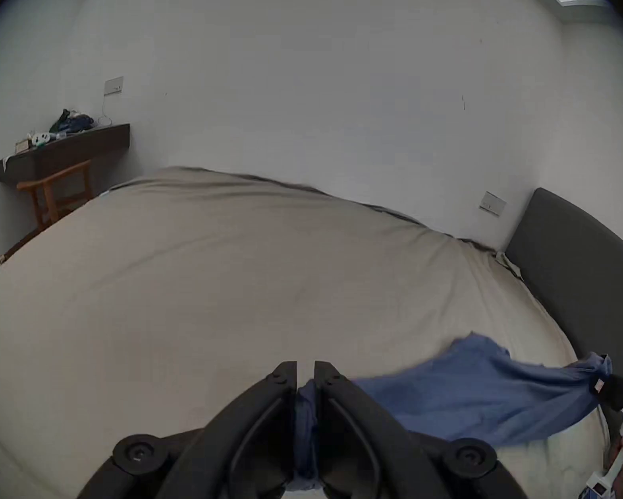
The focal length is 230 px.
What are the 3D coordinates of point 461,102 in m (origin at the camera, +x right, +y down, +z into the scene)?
(0.674, -0.679, 0.736)

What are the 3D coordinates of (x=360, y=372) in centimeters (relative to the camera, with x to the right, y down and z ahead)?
(7.4, 18.1, 29.6)

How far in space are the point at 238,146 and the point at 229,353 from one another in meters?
0.934

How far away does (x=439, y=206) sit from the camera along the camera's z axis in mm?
1006

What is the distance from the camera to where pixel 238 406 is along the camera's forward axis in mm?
66

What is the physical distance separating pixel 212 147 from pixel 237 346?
976mm

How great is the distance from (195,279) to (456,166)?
1.135 meters

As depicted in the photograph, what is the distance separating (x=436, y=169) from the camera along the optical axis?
3.014 ft

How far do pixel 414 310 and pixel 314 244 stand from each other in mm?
297

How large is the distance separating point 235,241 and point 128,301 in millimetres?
280

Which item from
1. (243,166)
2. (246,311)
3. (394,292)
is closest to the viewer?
(246,311)

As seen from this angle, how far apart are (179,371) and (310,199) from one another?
783mm

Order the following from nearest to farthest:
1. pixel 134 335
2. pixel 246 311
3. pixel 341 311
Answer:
pixel 134 335
pixel 246 311
pixel 341 311

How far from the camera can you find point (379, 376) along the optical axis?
296mm

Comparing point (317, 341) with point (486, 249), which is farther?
point (486, 249)

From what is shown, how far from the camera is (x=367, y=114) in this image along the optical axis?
83.7 centimetres

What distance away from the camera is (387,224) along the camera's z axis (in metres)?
0.882

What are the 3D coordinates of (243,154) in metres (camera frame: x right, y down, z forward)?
(-0.311, -0.443, 0.959)

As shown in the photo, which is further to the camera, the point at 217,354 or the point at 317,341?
the point at 317,341

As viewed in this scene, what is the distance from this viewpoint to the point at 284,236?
593 millimetres

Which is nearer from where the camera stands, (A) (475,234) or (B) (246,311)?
(B) (246,311)

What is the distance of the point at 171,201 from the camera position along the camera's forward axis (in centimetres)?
63.3

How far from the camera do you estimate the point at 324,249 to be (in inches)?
22.89
